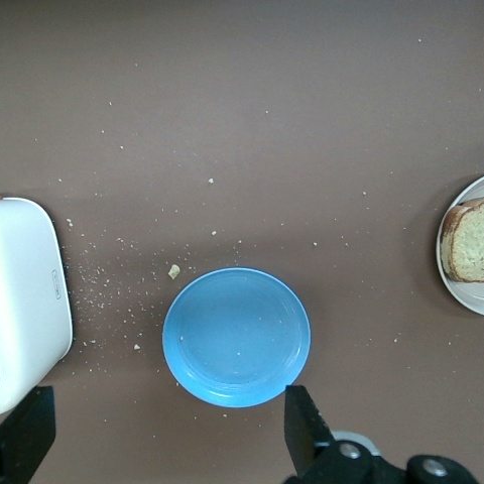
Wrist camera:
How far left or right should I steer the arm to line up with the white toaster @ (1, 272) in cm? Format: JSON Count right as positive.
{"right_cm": -18.1}
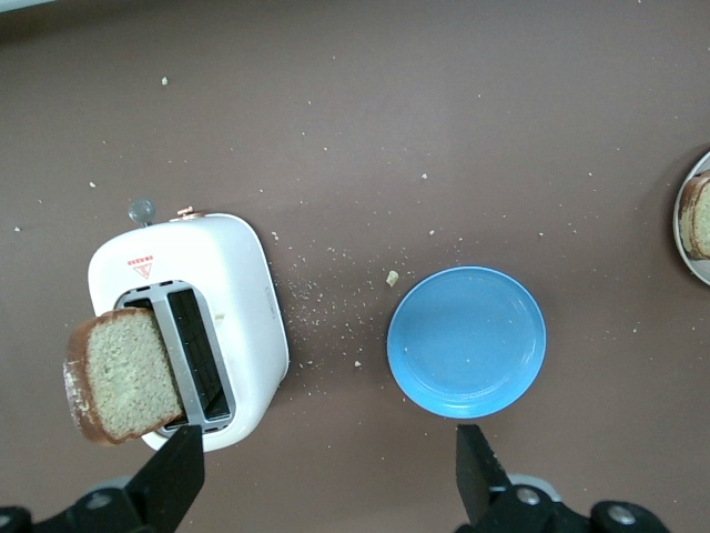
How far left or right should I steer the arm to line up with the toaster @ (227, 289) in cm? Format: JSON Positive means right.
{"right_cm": -11.0}
